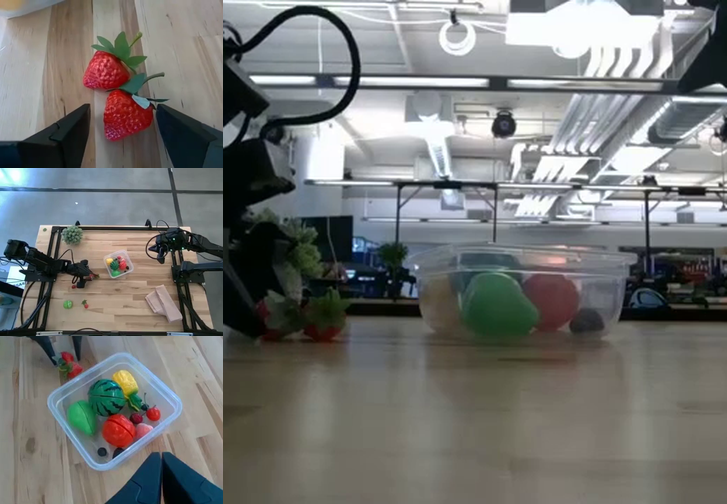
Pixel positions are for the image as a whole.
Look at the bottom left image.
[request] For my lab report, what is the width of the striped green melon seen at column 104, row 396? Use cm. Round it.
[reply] I'd put it at 6 cm.
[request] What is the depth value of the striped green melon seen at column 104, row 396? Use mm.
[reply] The camera is 363 mm from the striped green melon seen at column 104, row 396.
